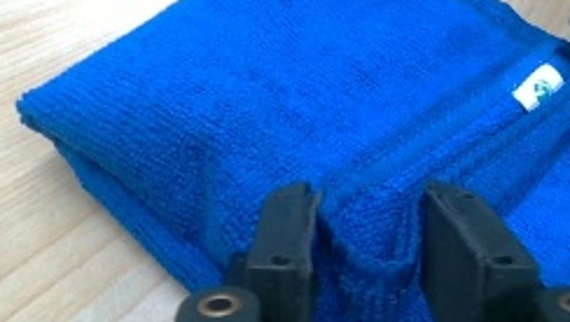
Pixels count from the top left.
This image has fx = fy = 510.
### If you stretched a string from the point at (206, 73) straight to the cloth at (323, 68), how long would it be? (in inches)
1.5 inches

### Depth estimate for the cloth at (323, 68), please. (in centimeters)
16.1 centimeters

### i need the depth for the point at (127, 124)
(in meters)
0.133 meters

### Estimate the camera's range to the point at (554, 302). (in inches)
2.5 inches

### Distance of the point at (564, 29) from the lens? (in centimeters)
20.8 centimeters

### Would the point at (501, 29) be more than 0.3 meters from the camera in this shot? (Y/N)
N

